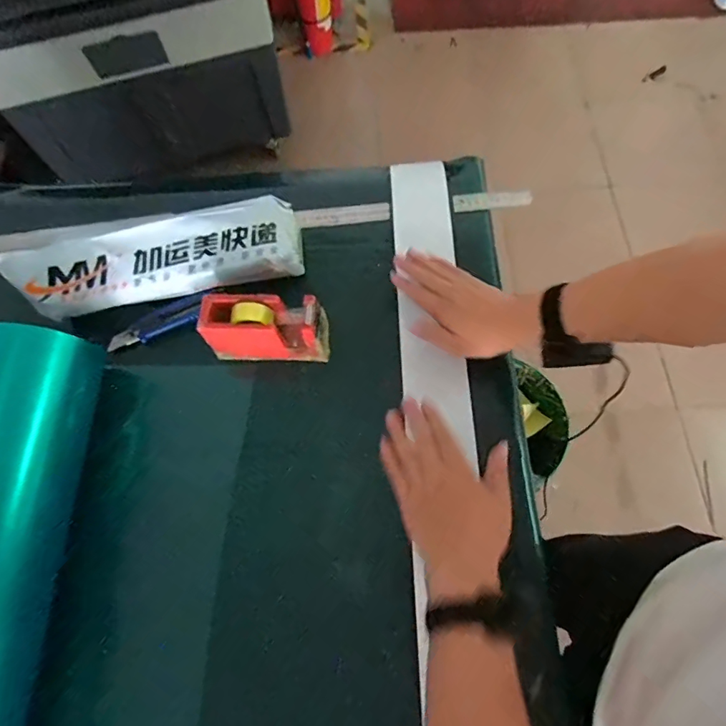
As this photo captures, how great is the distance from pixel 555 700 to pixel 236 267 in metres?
0.660

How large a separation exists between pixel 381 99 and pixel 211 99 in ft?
2.702

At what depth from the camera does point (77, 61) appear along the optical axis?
45.20 inches

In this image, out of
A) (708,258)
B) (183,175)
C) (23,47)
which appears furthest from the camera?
(183,175)

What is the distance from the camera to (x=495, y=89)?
1.631 m

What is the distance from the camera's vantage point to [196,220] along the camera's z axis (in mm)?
534

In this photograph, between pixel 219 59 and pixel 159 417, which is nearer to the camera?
pixel 159 417

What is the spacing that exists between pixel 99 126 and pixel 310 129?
2.871ft

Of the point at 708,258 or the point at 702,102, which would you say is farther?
the point at 702,102

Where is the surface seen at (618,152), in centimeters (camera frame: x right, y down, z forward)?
(83.0, -68.4, 145.5)

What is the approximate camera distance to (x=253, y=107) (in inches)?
56.16

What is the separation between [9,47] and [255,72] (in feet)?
1.972

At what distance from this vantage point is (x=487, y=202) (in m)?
0.618

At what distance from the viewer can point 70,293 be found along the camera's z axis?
0.529 metres

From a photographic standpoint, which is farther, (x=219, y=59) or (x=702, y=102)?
(x=702, y=102)

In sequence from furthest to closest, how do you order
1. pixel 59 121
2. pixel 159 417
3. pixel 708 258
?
pixel 59 121 → pixel 159 417 → pixel 708 258

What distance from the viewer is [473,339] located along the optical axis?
0.484 meters

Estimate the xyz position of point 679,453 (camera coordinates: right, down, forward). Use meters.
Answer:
(0.853, 0.244, 1.211)

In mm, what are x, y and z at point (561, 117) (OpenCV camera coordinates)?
(665, -820, 1501)

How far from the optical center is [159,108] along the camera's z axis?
1.356 meters

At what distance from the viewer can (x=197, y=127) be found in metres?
1.428

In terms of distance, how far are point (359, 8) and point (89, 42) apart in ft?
3.793

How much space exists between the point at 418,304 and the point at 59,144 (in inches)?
51.89
